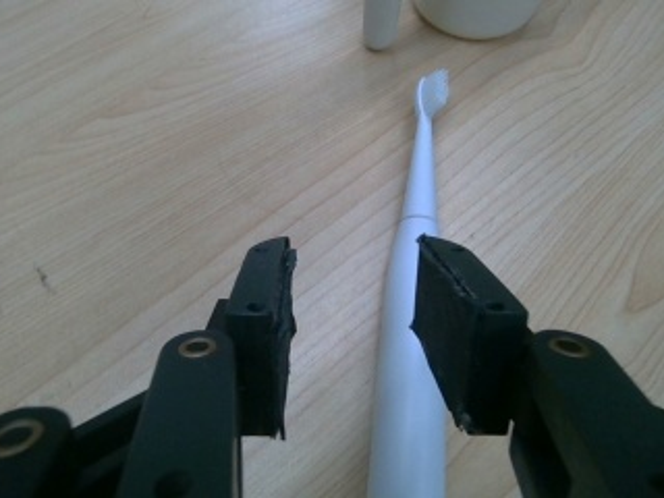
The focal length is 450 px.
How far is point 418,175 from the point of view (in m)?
0.209

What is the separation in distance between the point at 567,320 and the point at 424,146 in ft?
0.322

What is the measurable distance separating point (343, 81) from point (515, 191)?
104mm

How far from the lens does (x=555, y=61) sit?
25.0cm

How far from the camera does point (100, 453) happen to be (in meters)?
0.062

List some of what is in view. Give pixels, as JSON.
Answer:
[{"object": "toothbrush", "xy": [407, 343]}]

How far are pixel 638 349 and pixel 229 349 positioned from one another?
0.183 meters

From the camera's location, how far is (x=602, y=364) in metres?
0.067

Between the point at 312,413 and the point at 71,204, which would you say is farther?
the point at 71,204

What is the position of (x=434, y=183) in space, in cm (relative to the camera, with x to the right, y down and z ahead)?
(4.7, -3.0, 21.1)

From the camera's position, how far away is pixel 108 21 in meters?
0.256

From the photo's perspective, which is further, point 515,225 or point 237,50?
point 237,50

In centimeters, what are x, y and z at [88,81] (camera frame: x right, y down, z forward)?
(-13.3, -9.1, 23.7)

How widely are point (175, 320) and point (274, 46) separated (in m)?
0.161

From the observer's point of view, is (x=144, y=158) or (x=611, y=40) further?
(x=611, y=40)

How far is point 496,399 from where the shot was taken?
0.252 ft

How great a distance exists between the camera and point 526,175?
0.220 metres

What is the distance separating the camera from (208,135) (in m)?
0.224
